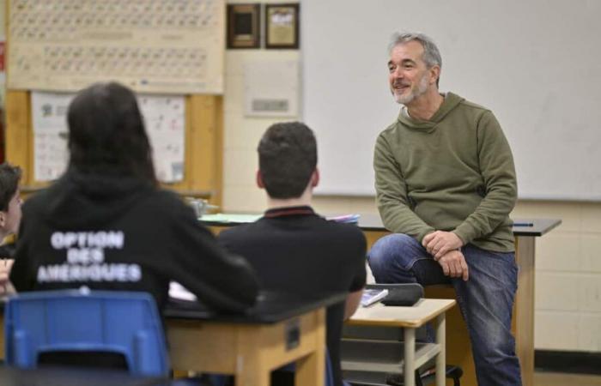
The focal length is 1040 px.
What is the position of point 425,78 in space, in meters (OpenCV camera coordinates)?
(0.50, -0.46, 4.16)

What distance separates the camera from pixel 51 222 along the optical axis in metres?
2.33

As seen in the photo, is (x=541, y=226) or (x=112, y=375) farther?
(x=541, y=226)

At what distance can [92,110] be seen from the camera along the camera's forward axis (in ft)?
7.48

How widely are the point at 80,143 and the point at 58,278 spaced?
30cm

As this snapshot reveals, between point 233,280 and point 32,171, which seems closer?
point 233,280

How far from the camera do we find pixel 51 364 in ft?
7.48

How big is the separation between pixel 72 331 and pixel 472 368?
245 cm

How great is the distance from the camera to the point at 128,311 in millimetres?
2170

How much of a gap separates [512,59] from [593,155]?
67 centimetres

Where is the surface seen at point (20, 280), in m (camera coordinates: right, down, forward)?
(-0.66, 0.20, 2.44)

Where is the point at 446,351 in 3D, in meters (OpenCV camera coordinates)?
(0.61, 0.66, 4.34)

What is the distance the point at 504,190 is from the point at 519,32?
181 cm

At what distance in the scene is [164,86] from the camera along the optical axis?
5992 millimetres

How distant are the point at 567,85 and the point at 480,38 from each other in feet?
1.74

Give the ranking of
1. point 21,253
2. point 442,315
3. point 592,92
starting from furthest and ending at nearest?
point 592,92 > point 442,315 > point 21,253

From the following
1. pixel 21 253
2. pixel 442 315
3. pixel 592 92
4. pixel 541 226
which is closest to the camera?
pixel 21 253

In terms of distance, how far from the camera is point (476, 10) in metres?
5.61

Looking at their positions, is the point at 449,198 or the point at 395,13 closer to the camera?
the point at 449,198

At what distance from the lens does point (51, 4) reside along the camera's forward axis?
6117 millimetres

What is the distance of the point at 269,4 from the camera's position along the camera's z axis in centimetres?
589

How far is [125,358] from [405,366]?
115cm

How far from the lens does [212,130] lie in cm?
595
